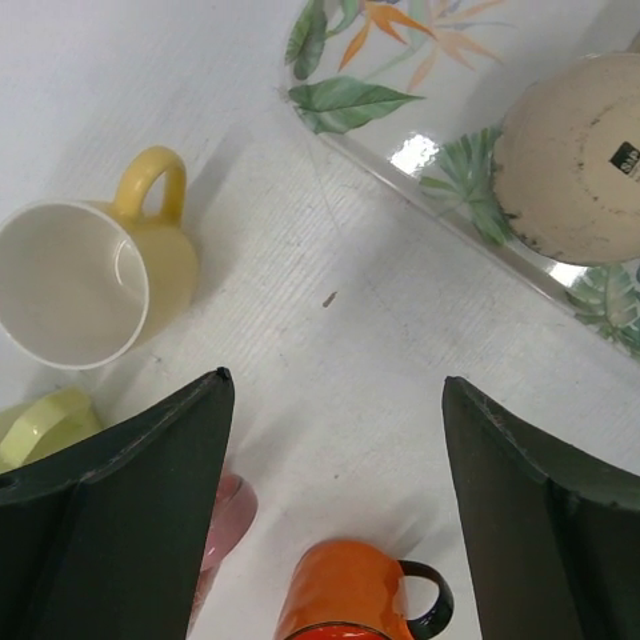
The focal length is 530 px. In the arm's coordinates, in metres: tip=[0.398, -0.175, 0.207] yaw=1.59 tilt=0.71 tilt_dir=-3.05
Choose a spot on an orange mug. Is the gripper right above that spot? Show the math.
Orange mug: at (347, 590)
Spot straight below the gripper: (368, 300)
Gap right in the image ≈ -0.008 m
Gap up in the image ≈ -0.171 m
Image right, in the arm's axes = (cos(yaw), sin(yaw)) = (cos(1.59), sin(1.59)) = (-0.019, 1.000)
Image up, in the arm's axes = (-sin(yaw), cos(yaw)) = (-1.000, -0.019)
Move = gap right × image right + gap up × image up = -0.008 × (-0.019, 1.000) + (-0.171) × (-1.000, -0.019) = (0.171, -0.005) m
Target = tip + move = (0.398, -0.175) + (0.171, -0.005) = (0.569, -0.180) m
Distance to move = √(0.171² + (-0.005)²) = 0.171 m
Lined up (within 0.02 m)? 0.171 ≥ 0.02, so no
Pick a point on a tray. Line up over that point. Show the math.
Tray: at (406, 83)
Spot straight below the gripper: (368, 300)
Gap right in the image ≈ 0.021 m
Gap up in the image ≈ 0.130 m
Image right, in the arm's axes = (cos(yaw), sin(yaw)) = (cos(1.59), sin(1.59)) = (-0.019, 1.000)
Image up, in the arm's axes = (-sin(yaw), cos(yaw)) = (-1.000, -0.019)
Move = gap right × image right + gap up × image up = 0.021 × (-0.019, 1.000) + 0.130 × (-1.000, -0.019) = (-0.130, 0.019) m
Target = tip + move = (0.398, -0.175) + (-0.130, 0.019) = (0.268, -0.156) m
Distance to move = √((-0.130)² + 0.019²) = 0.131 m
Lined up to begin with (within 0.02 m)? 0.131 ≥ 0.02, so no
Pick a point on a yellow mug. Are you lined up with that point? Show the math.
Yellow mug: at (22, 434)
Spot straight below the gripper: (368, 300)
Gap right in the image ≈ -0.169 m
Gap up in the image ≈ -0.057 m
Image right, in the arm's axes = (cos(yaw), sin(yaw)) = (cos(1.59), sin(1.59)) = (-0.019, 1.000)
Image up, in the arm's axes = (-sin(yaw), cos(yaw)) = (-1.000, -0.019)
Move = gap right × image right + gap up × image up = -0.169 × (-0.019, 1.000) + (-0.057) × (-1.000, -0.019) = (0.060, -0.168) m
Target = tip + move = (0.398, -0.175) + (0.060, -0.168) = (0.458, -0.343) m
Distance to move = √(0.060² + (-0.168)²) = 0.178 m
Lined up (within 0.02 m)? 0.178 ≥ 0.02, so no
